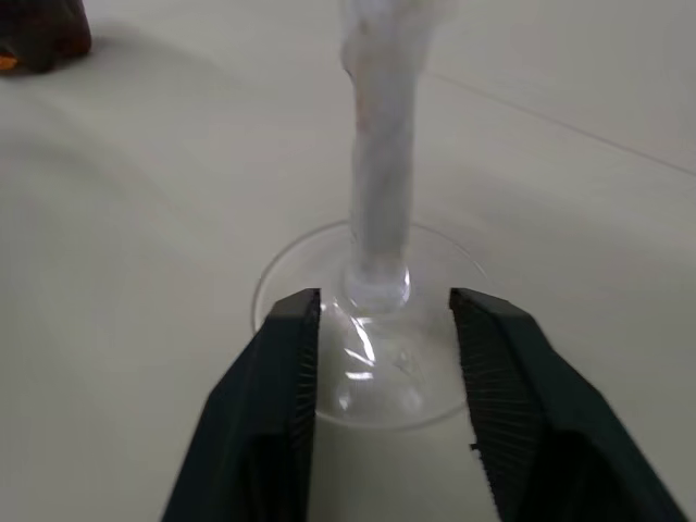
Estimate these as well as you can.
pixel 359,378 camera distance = 112 mm
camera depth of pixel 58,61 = 277 mm
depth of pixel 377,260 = 110 mm
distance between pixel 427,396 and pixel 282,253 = 67 mm
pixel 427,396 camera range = 109 mm
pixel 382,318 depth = 122 mm
